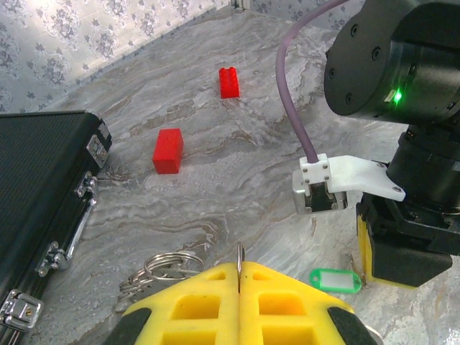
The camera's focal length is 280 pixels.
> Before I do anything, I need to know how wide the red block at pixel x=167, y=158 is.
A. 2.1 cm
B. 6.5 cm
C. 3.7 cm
C
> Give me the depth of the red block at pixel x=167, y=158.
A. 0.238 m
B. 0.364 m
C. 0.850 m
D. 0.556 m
B
